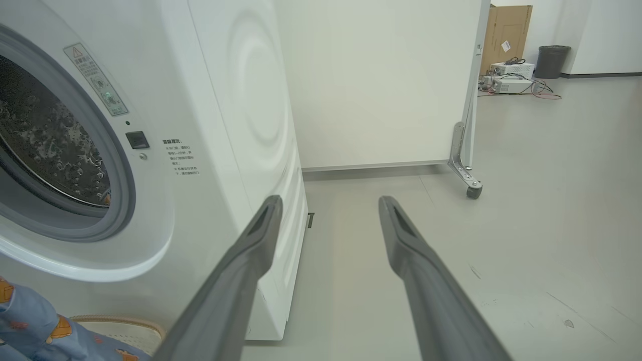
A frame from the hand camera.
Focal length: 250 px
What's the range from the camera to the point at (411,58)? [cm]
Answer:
81.8 centimetres
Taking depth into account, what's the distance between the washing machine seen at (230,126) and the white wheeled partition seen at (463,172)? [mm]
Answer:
904 millimetres
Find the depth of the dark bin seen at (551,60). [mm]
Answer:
2791 millimetres
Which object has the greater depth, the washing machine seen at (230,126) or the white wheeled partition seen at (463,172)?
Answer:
the white wheeled partition
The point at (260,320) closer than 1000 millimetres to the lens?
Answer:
yes
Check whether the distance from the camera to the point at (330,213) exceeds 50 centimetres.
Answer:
yes
